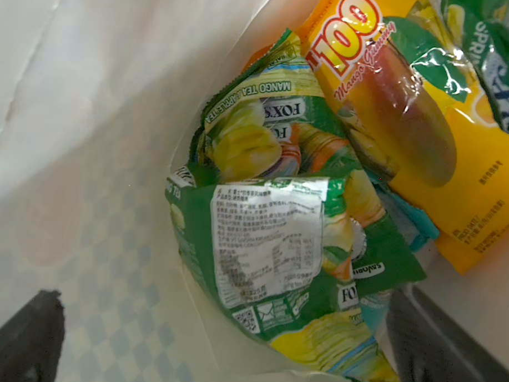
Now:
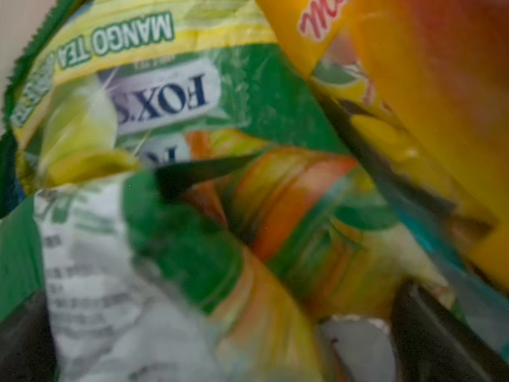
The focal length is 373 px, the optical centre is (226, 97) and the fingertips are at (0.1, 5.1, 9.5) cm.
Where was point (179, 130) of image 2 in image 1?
[288, 121]
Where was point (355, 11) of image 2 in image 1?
[354, 92]
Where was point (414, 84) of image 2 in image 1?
[373, 119]
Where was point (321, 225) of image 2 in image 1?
[335, 163]
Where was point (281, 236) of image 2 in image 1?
[320, 164]
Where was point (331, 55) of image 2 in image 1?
[345, 106]
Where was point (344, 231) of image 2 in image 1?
[343, 167]
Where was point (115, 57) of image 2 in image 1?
[268, 94]
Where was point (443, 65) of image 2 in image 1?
[382, 114]
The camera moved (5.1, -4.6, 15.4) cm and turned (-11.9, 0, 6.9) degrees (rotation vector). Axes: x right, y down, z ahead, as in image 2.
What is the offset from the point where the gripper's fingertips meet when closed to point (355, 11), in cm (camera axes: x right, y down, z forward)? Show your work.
Same point in image 1: (354, 92)
Lens distortion: small, but non-square pixels can throw off triangulation
Estimated depth ≈ 8.3 cm
Right of the camera = (x - centre x) · depth / focal length = (355 - 226) · 8.3 / 373 = 2.9 cm
Down from the camera = (y - centre y) · depth / focal length = (11 - 97) · 8.3 / 373 = -1.9 cm
Offset = (right, down, depth) - fingertips = (2.9, -1.9, 8.3) - (0.1, 5.1, 9.5) = (2.8, -7.0, -1.2) cm
Would closing now pinch that exact spot? no
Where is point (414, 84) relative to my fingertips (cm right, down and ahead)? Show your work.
Same point in image 1: (373, 119)
Lens distortion: small, but non-square pixels can throw off triangulation
Estimated depth ≈ 8.2 cm
Right of the camera = (x - centre x) · depth / focal length = (414 - 226) · 8.2 / 373 = 4.1 cm
Down from the camera = (y - centre y) · depth / focal length = (84 - 97) · 8.2 / 373 = -0.3 cm
Offset = (right, down, depth) - fingertips = (4.1, -0.3, 8.2) - (0.1, 5.1, 9.5) = (4.0, -5.4, -1.3) cm
Would closing now pinch that exact spot? no
